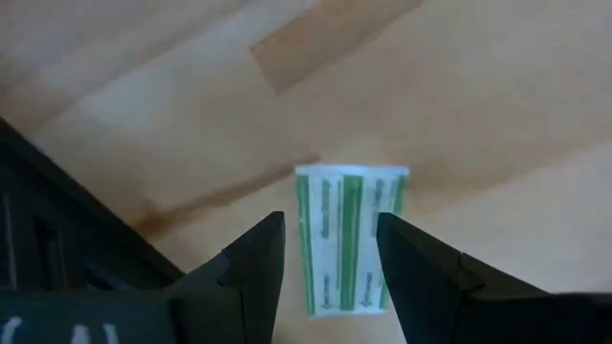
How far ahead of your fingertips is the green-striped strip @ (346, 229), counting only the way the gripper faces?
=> 24 mm
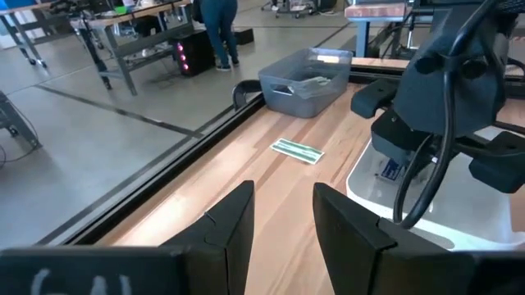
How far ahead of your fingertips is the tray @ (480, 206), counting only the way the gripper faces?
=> 169 mm
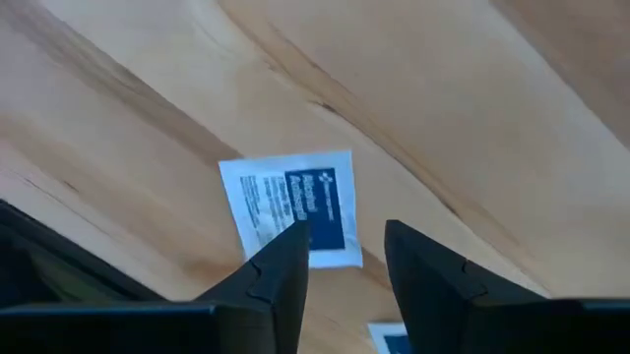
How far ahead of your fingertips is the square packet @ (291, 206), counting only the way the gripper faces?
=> 23 mm
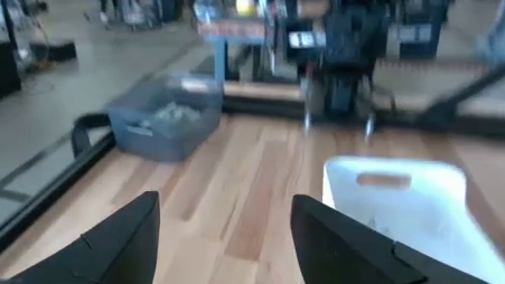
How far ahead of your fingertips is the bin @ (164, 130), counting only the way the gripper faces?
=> 426 mm
